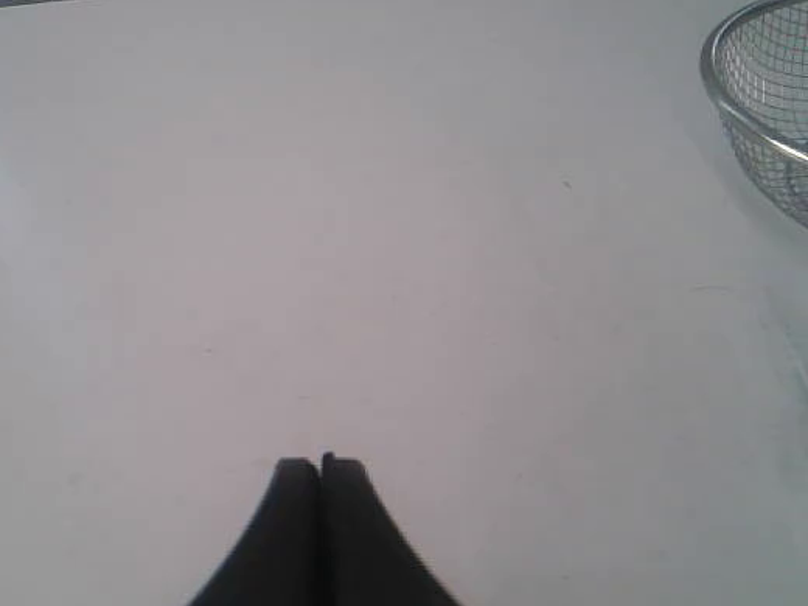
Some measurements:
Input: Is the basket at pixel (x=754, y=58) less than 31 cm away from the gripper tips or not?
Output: No
